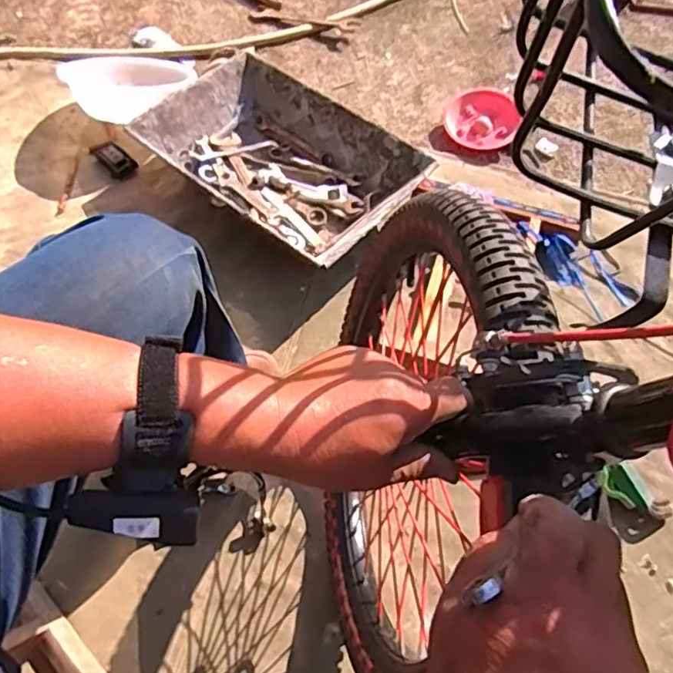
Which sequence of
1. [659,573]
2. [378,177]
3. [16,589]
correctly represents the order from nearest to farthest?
[16,589] < [659,573] < [378,177]

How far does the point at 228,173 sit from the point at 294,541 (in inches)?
26.14

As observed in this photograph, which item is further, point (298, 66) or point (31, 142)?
point (298, 66)

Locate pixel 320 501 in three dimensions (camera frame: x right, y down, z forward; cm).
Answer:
(-2.3, 22.9, 81.5)

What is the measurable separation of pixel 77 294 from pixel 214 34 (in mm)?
1185

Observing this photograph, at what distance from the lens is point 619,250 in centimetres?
106.0

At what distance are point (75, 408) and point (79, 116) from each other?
3.664 feet

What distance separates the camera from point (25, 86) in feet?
4.127

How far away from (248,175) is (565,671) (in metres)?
0.984

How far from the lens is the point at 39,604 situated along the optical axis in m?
0.714

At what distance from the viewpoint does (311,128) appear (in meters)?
1.130

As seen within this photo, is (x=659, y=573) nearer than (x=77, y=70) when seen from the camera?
Yes

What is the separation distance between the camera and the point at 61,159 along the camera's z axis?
1.143 metres

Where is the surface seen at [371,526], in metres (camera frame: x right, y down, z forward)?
(0.043, 0.232, 0.716)

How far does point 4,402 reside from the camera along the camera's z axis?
10.83 inches

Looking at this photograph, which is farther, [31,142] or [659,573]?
[31,142]

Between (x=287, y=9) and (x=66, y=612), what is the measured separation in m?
1.326

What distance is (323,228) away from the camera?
1054 millimetres

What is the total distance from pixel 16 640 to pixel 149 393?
55.7cm

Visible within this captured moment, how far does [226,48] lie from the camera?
4.208ft

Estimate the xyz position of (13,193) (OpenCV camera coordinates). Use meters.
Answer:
(-0.603, -0.268, 1.096)

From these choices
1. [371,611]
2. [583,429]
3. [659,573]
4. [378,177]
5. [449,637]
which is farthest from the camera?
[378,177]

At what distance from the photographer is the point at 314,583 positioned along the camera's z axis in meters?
0.766
